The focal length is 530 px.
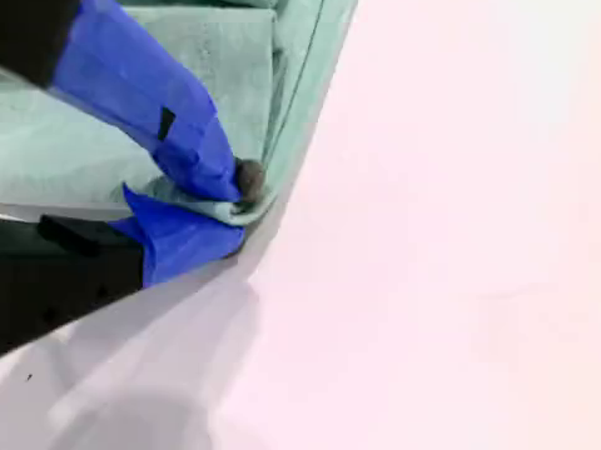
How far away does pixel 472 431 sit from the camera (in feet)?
0.392

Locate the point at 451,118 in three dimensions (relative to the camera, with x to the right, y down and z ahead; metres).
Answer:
(0.043, -0.034, 0.157)

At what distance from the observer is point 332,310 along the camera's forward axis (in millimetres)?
141

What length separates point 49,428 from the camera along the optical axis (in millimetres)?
149

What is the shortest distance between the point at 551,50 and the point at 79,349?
0.544ft

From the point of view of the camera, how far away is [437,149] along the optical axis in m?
0.153

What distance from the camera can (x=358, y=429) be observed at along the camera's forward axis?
0.126 m

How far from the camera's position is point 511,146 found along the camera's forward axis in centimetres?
14.8

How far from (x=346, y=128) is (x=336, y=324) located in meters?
0.067

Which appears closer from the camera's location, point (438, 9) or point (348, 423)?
point (348, 423)

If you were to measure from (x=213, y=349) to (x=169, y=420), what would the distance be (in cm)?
2.2

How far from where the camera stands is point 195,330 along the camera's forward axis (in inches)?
5.89

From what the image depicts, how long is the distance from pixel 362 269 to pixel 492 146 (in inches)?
2.03

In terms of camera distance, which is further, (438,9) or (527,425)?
(438,9)

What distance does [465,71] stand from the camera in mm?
163

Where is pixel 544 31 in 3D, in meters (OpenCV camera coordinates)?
(0.071, -0.062, 0.162)

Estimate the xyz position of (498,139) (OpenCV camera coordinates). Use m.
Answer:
(0.054, -0.026, 0.150)

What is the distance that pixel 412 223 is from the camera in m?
0.145

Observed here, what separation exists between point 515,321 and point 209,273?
0.083m
